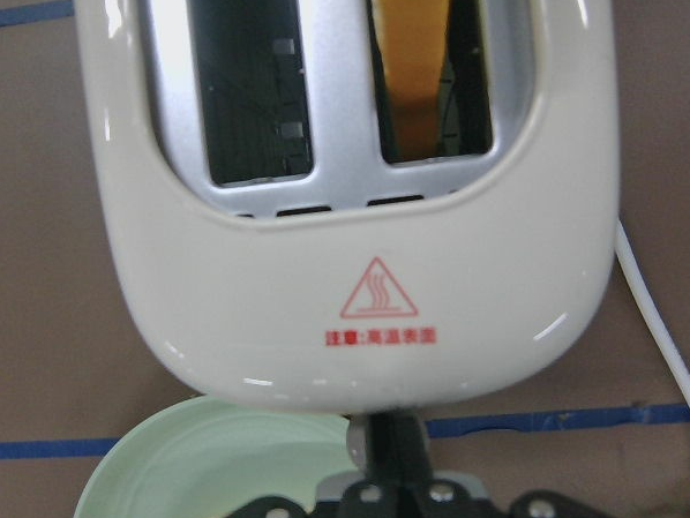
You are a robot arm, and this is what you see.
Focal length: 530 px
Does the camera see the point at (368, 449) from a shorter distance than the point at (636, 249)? yes
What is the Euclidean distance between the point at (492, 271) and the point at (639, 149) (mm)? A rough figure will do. Between the point at (492, 271) and the point at (639, 149), the distance is 188 mm.
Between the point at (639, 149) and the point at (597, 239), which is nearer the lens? From the camera's viewpoint, the closer of the point at (597, 239) and the point at (639, 149) is the point at (597, 239).
